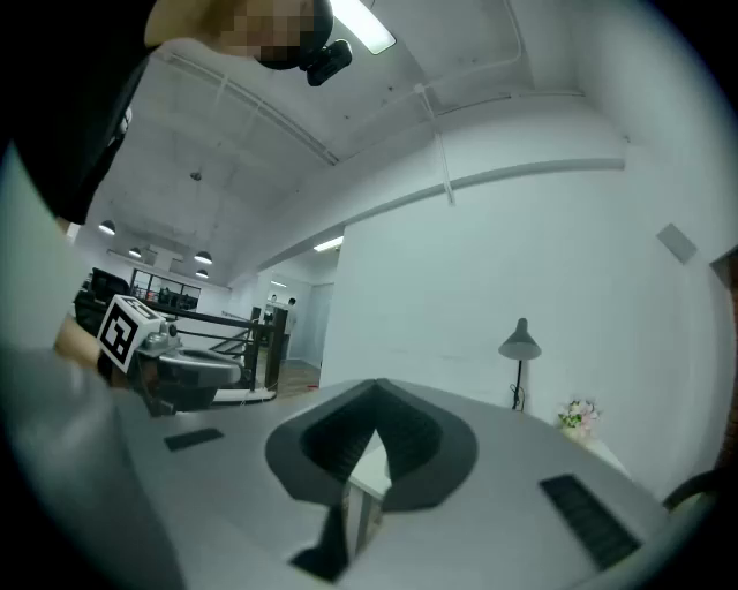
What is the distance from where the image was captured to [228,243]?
4.665m

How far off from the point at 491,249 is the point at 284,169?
354.4cm

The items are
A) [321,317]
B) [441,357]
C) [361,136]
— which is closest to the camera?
[441,357]

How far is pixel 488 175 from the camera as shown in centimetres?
90.2

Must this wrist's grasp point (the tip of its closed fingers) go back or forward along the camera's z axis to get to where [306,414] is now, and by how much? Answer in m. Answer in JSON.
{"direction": "back", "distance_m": 0.050}

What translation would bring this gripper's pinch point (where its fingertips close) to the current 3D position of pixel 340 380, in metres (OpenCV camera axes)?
(-0.248, 0.613, 1.098)

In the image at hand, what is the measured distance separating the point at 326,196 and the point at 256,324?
1.979 metres

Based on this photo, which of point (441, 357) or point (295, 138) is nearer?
point (441, 357)

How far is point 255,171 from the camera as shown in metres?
2.595

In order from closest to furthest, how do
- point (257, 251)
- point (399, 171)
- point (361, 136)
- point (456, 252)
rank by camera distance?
point (456, 252)
point (399, 171)
point (361, 136)
point (257, 251)

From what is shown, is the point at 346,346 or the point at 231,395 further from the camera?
the point at 231,395

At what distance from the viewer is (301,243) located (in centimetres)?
226.2

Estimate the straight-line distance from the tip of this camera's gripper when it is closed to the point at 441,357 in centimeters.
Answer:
86.9

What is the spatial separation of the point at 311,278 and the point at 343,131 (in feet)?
14.663

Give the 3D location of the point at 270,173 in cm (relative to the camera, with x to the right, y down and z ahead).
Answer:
(-202.0, -230.1, 267.1)

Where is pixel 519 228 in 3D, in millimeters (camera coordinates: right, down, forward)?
(787, -346, 752)

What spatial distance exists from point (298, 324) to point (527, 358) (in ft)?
17.781

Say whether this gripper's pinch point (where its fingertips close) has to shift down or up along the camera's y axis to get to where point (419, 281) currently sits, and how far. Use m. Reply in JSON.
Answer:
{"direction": "up", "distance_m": 0.117}

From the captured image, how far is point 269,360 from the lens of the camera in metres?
2.069

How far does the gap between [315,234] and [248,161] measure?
7.962ft

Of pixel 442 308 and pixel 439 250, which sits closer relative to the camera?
pixel 442 308

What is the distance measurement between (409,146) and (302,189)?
7.964 feet

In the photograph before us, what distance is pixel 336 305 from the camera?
1.460 metres

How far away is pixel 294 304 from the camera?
5054 millimetres

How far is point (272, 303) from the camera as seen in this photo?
15.198 ft

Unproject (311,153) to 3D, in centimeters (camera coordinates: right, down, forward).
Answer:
(-100.0, -220.2, 223.9)

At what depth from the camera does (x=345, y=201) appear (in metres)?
1.806
